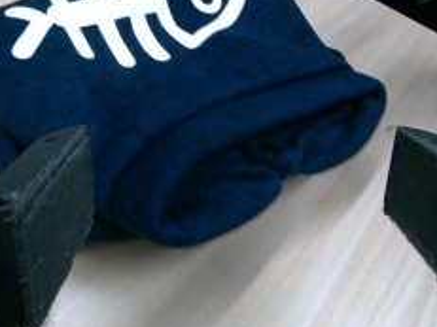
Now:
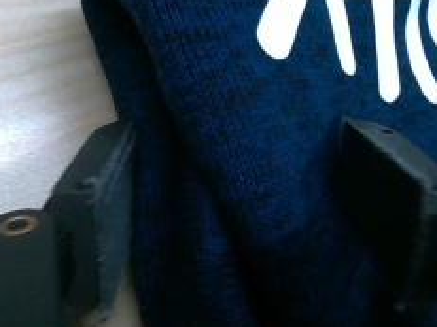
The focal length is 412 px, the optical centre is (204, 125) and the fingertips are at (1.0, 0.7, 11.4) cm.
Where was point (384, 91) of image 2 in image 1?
[123, 62]
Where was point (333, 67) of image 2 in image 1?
[72, 56]
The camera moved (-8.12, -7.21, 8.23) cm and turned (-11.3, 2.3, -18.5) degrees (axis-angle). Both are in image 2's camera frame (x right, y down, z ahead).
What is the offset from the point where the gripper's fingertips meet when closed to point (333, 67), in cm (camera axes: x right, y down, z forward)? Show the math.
In image 1: (72, 56)
Lens distortion: small
Without the rotation = (72, 56) rotated by (11.3, -2.3, 18.5) degrees = (89, -77)
Disparity in x = 89 - 333 = -244 px
Pixels from centre = 89 - 204 = -115 px
Depth = (focal length × move right - pixels from centre × move ahead) / disparity = (412 × (-8.12) - (-115) × 8.23) / (-244) = (-3345.44 - (-946.45)) / (-244) = -2398.99 / (-244) = 9.8 cm
Right of the camera = (x - centre x) × depth / focal length = (333 - 204) × 9.8 / 412 = 3.1 cm
Down from the camera = (y - centre y) × depth / focal length = (67 - 125) × 9.8 / 412 = -1.4 cm
From the fingertips = (right, down, depth) - fingertips = (3.1, -1.4, 9.8) - (1.0, 0.7, 11.4) = (2.1, -2.1, -1.6) cm
Between the fingers? no
